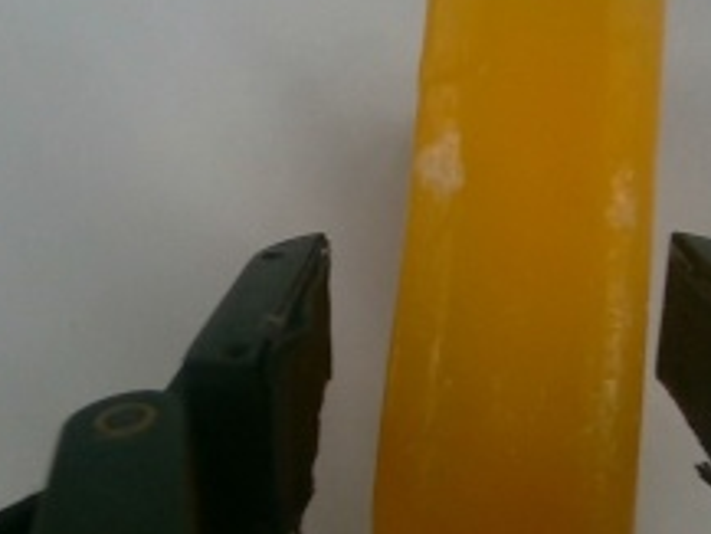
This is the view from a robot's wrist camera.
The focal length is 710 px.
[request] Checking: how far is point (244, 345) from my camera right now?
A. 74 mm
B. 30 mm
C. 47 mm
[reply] A.
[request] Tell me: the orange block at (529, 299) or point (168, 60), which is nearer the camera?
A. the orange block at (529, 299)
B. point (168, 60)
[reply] A.
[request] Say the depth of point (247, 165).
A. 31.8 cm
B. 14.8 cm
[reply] B.
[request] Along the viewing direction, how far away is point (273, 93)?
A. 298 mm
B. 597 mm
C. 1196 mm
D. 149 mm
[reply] D.
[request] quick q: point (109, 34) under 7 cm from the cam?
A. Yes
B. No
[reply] B.
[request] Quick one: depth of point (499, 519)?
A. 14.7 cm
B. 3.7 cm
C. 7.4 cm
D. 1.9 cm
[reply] C.
